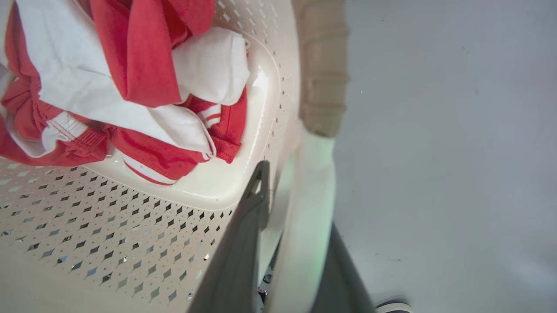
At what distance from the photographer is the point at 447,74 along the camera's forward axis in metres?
0.450

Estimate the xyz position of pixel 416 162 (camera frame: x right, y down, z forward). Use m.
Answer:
(0.324, 0.020, 0.492)

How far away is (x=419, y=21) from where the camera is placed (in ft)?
1.384

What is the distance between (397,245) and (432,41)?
0.486 metres

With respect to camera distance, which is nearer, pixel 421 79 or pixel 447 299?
pixel 421 79

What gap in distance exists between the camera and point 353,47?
44.0cm

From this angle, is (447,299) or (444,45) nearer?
(444,45)

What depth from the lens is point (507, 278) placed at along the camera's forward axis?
56.3 centimetres

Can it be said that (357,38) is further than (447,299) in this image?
No

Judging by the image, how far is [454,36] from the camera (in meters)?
0.429

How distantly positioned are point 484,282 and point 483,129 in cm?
44.5

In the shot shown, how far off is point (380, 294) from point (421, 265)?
0.443 feet

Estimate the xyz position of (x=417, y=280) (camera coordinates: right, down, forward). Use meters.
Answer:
(0.387, 0.345, 0.570)

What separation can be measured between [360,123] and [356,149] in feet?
0.194

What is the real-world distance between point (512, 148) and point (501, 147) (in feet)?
0.099

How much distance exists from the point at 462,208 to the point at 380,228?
0.204 metres

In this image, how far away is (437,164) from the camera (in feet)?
1.606

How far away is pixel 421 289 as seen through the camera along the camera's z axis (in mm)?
577

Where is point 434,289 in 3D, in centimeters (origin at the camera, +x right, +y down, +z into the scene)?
(44.3, 37.9, 57.6)

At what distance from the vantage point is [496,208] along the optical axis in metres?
0.509

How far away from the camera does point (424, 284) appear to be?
57.2 cm
